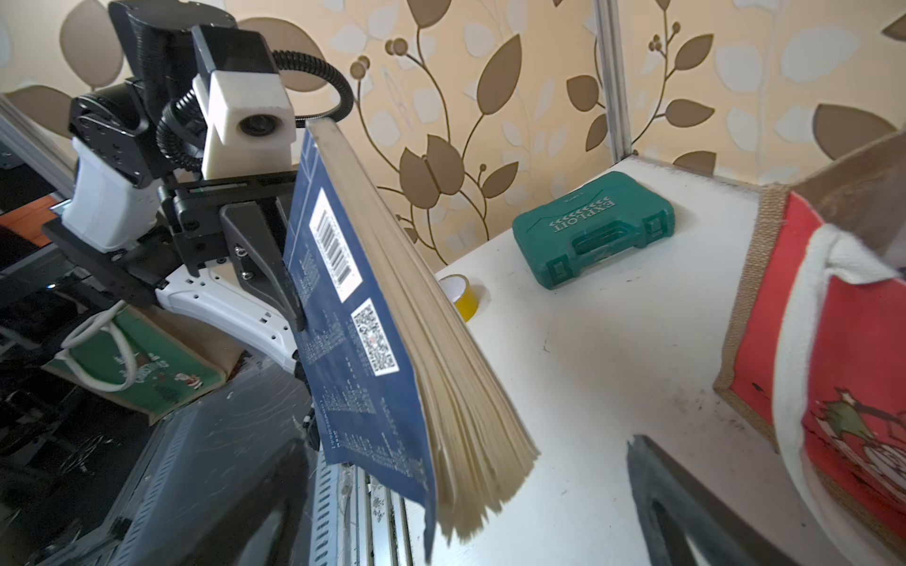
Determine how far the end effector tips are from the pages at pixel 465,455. 3 cm
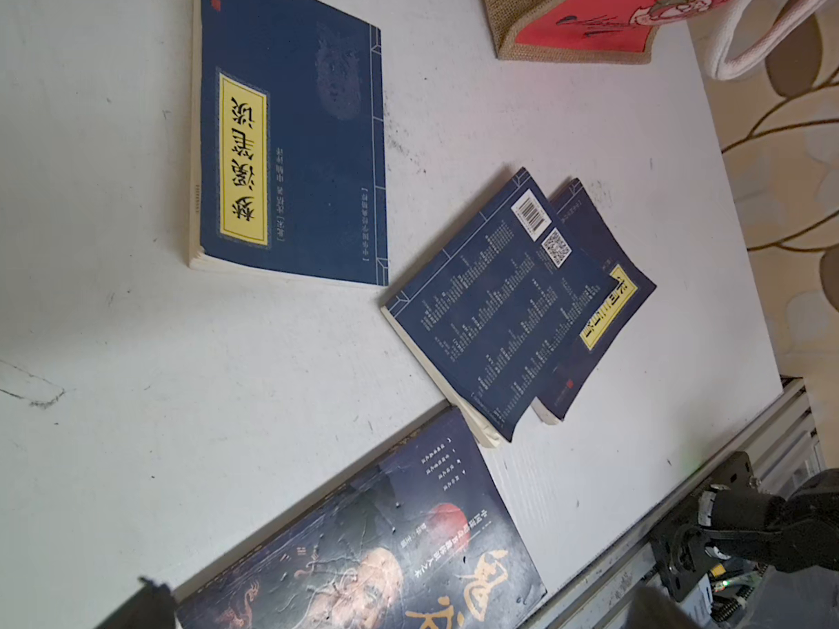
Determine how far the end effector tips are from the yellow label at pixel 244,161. 26 cm
